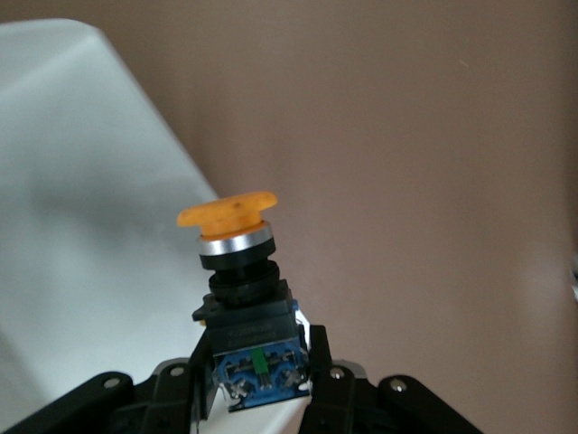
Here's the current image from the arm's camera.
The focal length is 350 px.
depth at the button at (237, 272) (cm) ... 13
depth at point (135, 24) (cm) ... 41
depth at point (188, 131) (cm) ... 43
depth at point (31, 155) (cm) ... 23
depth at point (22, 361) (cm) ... 23
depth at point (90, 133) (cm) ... 24
